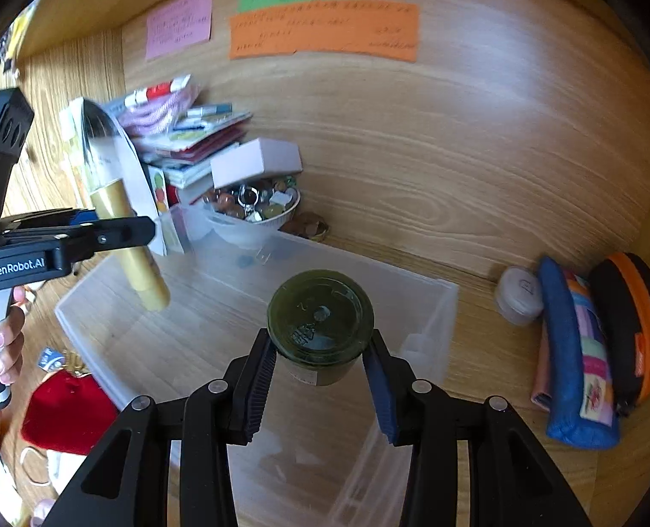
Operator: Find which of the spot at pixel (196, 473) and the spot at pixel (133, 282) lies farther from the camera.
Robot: spot at pixel (133, 282)
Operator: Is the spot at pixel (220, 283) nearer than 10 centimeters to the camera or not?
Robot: No.
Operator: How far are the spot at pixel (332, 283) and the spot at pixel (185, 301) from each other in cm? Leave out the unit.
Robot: 18.9
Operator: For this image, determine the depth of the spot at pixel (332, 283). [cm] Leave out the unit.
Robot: 10.9
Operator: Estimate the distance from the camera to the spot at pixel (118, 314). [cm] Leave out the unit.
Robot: 21.0
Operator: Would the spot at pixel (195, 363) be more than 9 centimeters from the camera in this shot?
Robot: Yes.
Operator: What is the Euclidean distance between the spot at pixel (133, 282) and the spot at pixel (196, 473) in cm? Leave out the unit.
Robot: 15.4
